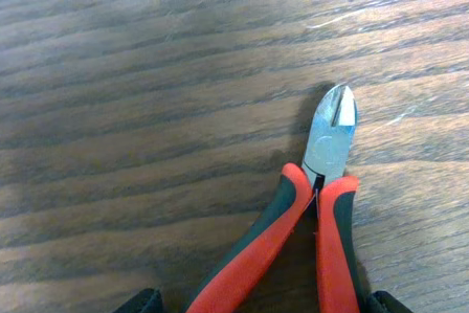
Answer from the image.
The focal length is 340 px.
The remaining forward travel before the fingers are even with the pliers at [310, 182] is 0.021 m.
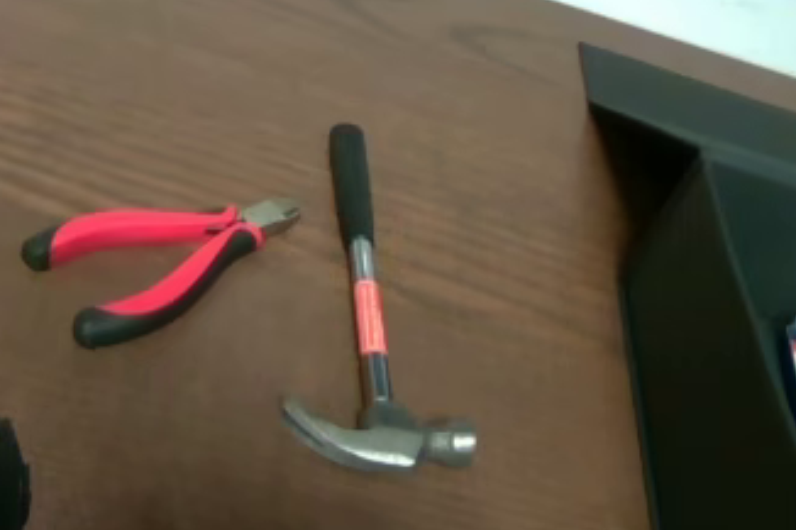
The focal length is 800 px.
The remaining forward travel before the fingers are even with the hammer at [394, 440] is 0.131 m.
